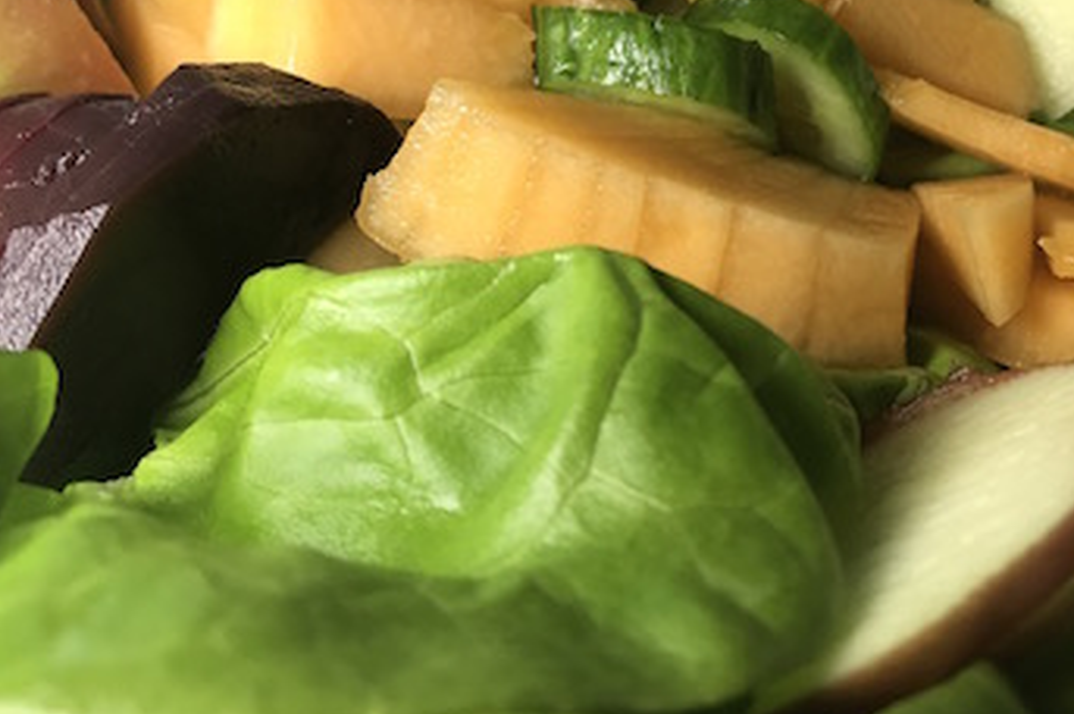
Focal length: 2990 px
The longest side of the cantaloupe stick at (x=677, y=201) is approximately 6.3 cm.
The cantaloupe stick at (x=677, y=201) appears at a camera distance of 35.9 cm.
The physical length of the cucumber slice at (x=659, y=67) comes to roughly 3.1 cm.
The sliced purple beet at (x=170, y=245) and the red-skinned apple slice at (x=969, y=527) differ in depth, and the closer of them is the red-skinned apple slice.
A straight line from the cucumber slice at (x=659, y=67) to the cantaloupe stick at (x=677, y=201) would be 1.9 cm long.
